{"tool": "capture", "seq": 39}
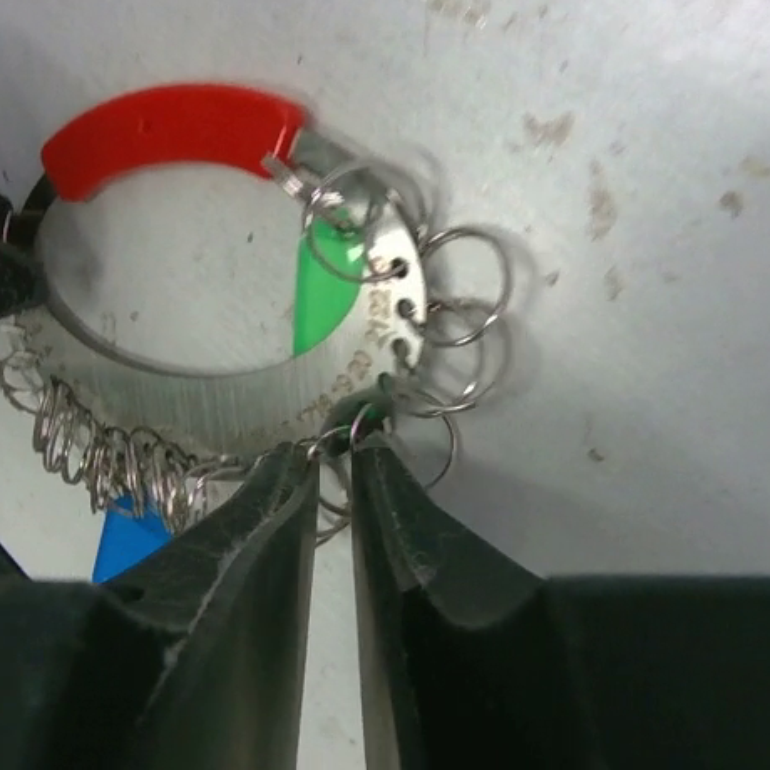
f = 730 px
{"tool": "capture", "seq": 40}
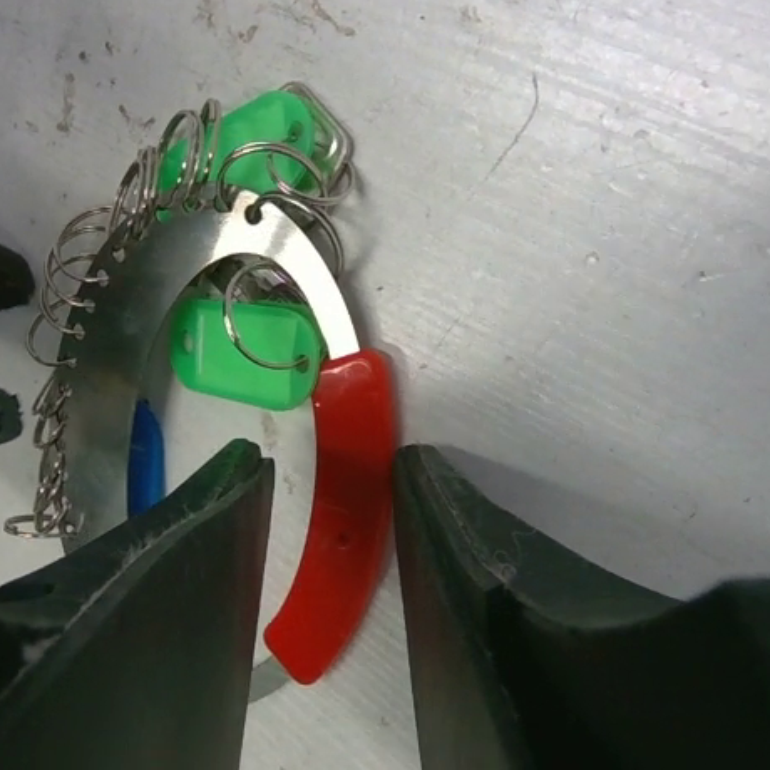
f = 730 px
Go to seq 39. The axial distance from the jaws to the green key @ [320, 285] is 1.2 inches.
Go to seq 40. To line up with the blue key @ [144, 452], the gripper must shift left.
